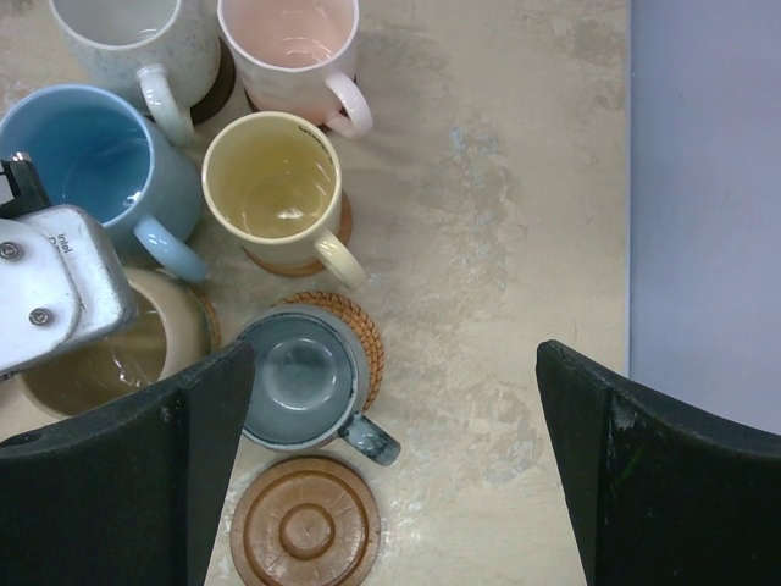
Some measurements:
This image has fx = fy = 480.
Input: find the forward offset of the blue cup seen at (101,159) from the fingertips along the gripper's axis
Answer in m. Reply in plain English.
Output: Estimated 0.221 m.
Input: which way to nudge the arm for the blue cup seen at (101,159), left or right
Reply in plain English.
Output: For the blue cup seen at (101,159), it's left.
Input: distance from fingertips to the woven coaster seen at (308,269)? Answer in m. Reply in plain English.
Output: I estimate 0.238 m.
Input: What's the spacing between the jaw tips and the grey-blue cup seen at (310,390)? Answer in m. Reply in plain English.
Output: 0.223 m from the fingertips.
